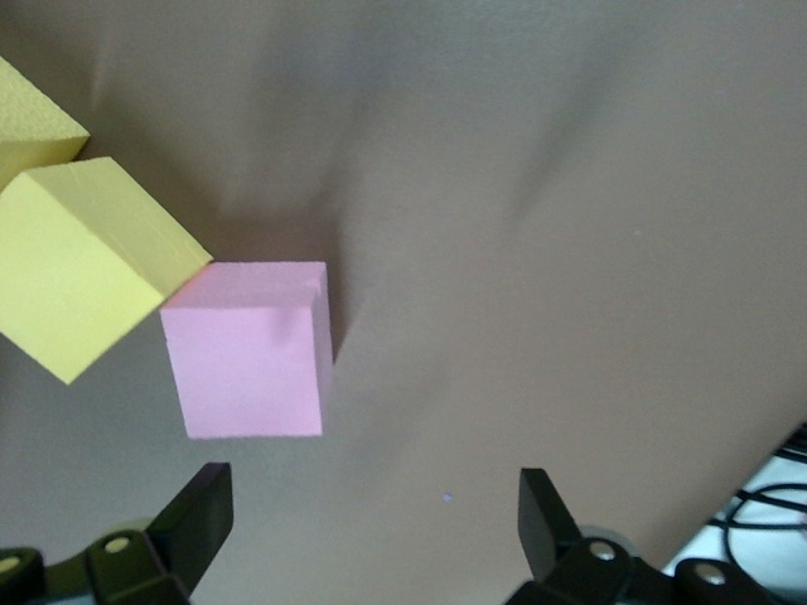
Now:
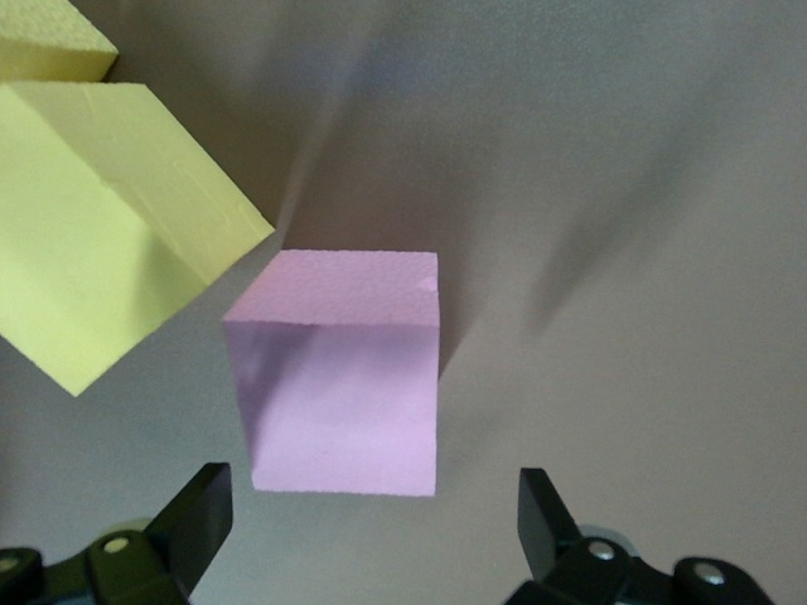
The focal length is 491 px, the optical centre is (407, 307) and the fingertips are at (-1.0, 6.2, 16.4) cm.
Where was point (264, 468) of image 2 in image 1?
[194, 419]
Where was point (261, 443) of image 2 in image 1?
[192, 401]
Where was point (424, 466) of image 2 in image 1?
[312, 412]
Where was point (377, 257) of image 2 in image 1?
[279, 266]
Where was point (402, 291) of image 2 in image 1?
[293, 288]
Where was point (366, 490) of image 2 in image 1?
[271, 433]
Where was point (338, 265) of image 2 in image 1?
[250, 272]
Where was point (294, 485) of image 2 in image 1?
[217, 432]
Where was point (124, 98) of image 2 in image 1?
[97, 170]
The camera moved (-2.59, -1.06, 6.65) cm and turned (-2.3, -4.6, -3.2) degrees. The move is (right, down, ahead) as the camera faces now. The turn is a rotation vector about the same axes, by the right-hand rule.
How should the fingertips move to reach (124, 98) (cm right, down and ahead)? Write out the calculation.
Same point in image 1: (97, 170)
Lens distortion: small
Corrected for the turn = (97, 170) rotated by (2.3, 4.6, 3.2) degrees = (154, 140)
Shift in y = 140 - 98 = 42 px
Pixels from centre = 140 - 307 = -167 px
Depth = (focal length × move down - pixels from centre × move ahead) / shift = (491 × (-1.06) - (-167) × 6.65) / 42 = (-520.46 - (-1110.55)) / 42 = 590.09 / 42 = 14.0 cm
Right of the camera = (x - centre x) × depth / focal length = (124 - 407) × 14.0 / 491 = -8.1 cm
Down from the camera = (y - centre y) × depth / focal length = (98 - 307) × 14.0 / 491 = -6.0 cm
Offset = (right, down, depth) - fingertips = (-8.1, -6.0, 14.0) - (-1.0, 6.2, 16.4) = (-7.1, -12.2, -2.4) cm
Between the fingers? no
